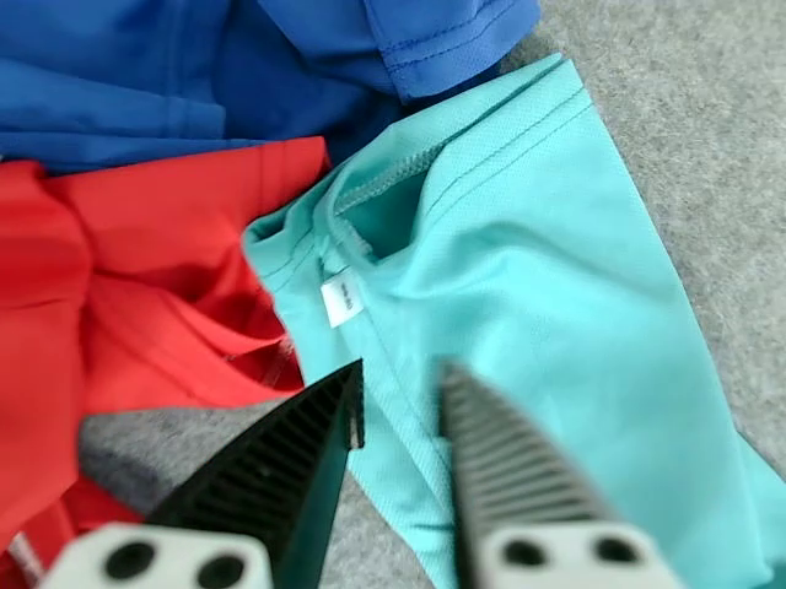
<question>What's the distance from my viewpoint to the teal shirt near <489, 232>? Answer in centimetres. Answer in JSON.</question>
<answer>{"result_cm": 19.2}</answer>
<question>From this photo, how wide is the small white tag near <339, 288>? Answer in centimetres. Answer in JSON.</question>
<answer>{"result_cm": 1.2}</answer>
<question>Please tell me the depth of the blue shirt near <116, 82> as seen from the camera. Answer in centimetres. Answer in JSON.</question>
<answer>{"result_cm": 16.2}</answer>
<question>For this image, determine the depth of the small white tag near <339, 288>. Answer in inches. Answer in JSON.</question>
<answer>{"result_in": 6.6}</answer>
